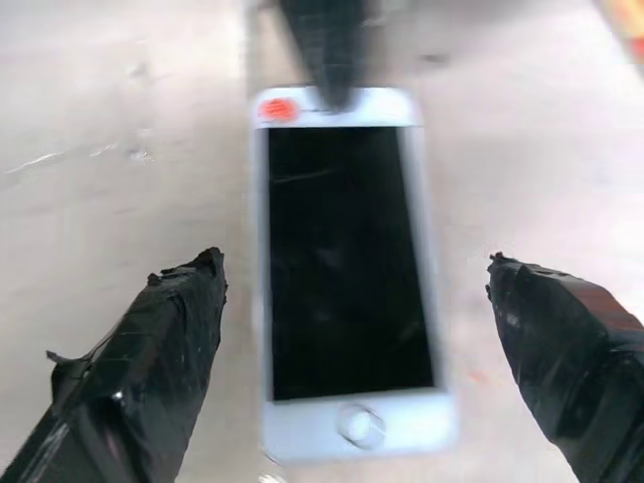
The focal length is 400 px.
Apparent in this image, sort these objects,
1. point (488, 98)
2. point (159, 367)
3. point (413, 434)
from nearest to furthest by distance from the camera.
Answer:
1. point (159, 367)
2. point (413, 434)
3. point (488, 98)

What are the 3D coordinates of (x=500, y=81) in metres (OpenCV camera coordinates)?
(0.074, -0.064, 0.158)

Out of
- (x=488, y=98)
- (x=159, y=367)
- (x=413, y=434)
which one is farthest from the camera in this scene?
(x=488, y=98)

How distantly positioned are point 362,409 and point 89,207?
0.376 feet

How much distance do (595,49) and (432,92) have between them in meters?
0.076

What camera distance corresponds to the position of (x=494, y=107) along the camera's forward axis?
6.13 inches

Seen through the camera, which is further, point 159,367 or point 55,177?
point 55,177

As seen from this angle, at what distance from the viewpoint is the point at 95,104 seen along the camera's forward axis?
14.5 cm

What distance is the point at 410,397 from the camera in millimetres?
124

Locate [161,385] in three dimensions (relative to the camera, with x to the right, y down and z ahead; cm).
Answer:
(-2.5, 2.3, 6.3)

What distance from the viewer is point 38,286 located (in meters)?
0.132

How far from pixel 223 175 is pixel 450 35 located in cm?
10.7

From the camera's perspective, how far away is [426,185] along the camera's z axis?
145 millimetres

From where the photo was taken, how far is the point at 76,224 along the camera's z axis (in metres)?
0.137

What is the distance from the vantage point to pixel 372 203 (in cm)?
14.1

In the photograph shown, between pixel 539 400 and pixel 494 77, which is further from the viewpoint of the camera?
pixel 494 77

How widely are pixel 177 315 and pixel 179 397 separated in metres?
0.015

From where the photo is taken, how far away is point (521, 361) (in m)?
0.083

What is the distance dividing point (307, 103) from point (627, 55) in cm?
13.7

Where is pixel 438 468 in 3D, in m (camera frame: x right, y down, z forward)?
(0.037, 0.069, 0.119)

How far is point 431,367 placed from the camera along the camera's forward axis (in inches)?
5.01

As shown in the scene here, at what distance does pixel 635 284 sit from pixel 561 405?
0.107 m
